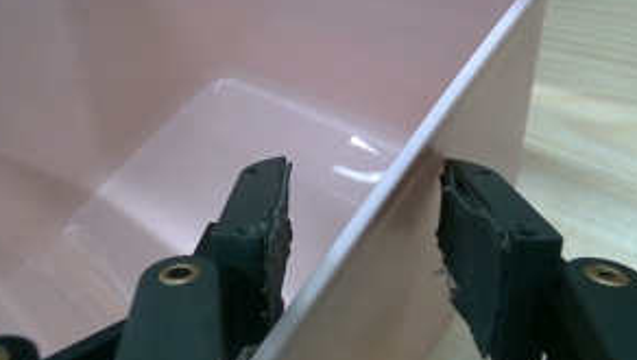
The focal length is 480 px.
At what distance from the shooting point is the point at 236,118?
11.35 inches

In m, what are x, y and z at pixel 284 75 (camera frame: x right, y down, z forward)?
(-0.019, -0.061, 0.275)

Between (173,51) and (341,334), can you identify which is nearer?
(341,334)

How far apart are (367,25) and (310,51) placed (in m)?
0.045

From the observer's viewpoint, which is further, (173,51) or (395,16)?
(173,51)

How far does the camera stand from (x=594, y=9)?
270 millimetres

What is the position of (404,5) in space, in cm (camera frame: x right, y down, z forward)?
(3.5, -7.2, 19.2)

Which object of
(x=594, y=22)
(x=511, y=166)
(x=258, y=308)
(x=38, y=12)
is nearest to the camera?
(x=258, y=308)

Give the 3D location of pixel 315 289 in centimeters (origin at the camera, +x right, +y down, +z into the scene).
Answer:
(0.0, 1.7, 7.3)

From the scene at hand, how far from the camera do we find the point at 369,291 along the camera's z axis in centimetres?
9.0

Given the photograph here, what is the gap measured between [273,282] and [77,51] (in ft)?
0.701

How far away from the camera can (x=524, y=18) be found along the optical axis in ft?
0.334

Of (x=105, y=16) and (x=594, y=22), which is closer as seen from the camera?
(x=105, y=16)

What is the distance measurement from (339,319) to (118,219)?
215 millimetres

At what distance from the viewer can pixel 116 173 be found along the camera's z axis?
0.285 meters

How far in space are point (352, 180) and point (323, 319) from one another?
0.167m

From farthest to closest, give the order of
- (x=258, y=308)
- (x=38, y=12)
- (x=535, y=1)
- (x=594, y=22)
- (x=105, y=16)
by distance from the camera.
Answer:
1. (x=594, y=22)
2. (x=105, y=16)
3. (x=38, y=12)
4. (x=535, y=1)
5. (x=258, y=308)

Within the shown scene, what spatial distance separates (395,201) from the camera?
83 mm

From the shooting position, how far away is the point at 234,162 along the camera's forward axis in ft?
0.882

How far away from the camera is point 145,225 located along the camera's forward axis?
259 mm

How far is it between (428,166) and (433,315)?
3.62 inches

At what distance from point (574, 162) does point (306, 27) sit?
0.472ft

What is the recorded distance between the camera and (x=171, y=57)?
28.2cm
